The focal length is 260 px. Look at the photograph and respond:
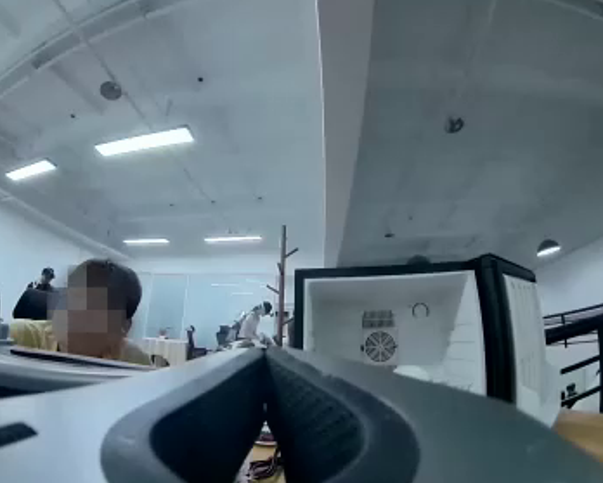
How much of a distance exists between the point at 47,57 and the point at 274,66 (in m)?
2.401

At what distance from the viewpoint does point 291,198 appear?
170.47 inches

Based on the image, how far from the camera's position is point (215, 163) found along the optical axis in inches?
137.03

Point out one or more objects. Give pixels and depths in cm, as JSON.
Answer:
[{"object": "fridge", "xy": [414, 321], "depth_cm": 68.4}]

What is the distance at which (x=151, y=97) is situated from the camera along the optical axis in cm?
237.5

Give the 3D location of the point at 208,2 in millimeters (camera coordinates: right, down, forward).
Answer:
(-710, -1976, 1581)

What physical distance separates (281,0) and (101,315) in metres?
2.473

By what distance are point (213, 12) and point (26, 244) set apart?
5.007 m

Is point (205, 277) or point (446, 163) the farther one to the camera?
point (205, 277)

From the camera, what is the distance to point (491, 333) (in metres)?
0.457

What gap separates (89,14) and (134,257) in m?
5.147

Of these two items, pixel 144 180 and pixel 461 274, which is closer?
pixel 461 274

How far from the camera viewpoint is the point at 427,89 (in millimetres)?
2338

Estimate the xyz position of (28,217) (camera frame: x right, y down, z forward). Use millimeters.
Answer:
(-5067, -378, 3360)

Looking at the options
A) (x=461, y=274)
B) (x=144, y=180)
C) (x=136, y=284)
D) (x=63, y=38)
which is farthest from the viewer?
(x=144, y=180)

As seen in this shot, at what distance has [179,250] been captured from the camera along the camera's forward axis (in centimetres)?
538.9

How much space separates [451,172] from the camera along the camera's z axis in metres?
3.474

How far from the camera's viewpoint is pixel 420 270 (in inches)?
21.00
